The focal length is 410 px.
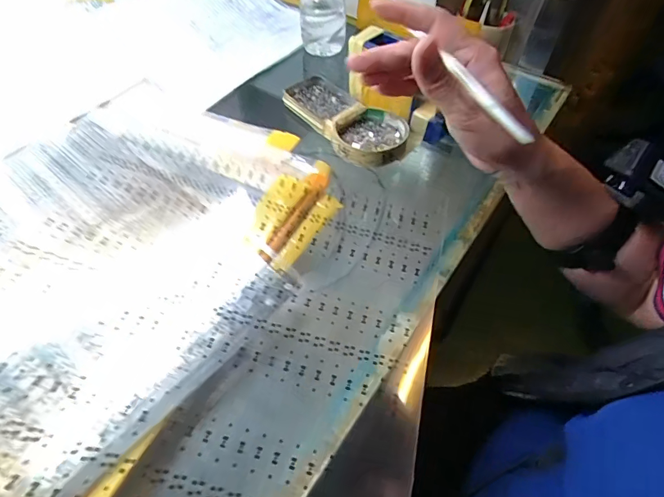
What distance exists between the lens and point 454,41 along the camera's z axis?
0.262m

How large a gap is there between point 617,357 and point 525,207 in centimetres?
12.3

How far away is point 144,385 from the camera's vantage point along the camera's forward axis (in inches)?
10.86

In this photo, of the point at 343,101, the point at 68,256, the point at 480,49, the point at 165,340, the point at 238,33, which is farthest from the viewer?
the point at 238,33

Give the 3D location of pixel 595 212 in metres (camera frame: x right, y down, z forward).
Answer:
(0.205, -0.028, 0.321)

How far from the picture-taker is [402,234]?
0.356m

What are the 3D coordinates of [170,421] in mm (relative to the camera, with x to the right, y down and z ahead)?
(-99, 106, 252)

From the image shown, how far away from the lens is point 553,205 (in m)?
0.315

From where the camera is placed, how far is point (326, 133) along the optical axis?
0.480m

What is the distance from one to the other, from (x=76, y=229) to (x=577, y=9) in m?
0.699

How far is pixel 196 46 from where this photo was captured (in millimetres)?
623

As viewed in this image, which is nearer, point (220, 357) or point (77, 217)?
point (220, 357)

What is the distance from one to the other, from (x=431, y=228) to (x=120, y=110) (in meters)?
0.361

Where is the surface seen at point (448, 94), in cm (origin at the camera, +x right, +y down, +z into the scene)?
(7.4, -9.8, 26.3)

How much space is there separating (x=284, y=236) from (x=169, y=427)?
159 millimetres

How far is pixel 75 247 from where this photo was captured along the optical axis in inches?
13.78

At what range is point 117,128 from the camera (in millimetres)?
435

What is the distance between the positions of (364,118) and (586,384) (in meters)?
0.348

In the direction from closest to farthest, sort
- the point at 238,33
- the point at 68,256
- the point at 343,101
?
the point at 68,256 → the point at 343,101 → the point at 238,33

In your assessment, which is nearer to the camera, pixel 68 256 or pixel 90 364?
pixel 90 364

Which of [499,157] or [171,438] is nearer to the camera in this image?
[171,438]

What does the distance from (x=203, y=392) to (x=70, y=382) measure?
3.59 inches

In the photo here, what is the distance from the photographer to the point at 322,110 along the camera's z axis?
0.517 meters
